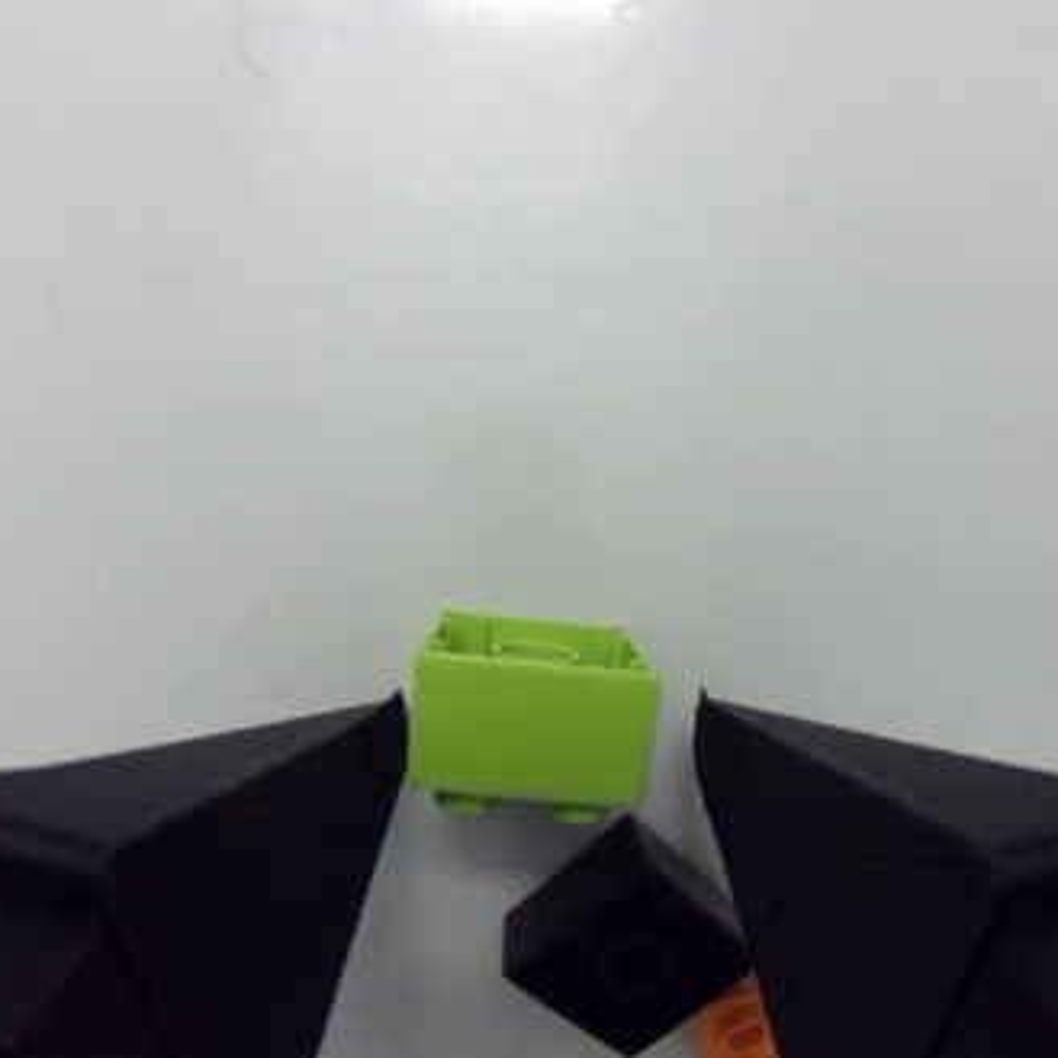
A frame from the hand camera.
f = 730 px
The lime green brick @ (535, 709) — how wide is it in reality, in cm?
3.3 cm

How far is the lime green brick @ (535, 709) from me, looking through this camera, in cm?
9.2 cm

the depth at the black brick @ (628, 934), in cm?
10.2 cm

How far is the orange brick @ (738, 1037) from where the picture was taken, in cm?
11.0 cm

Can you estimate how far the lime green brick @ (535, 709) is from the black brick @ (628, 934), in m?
0.044 m

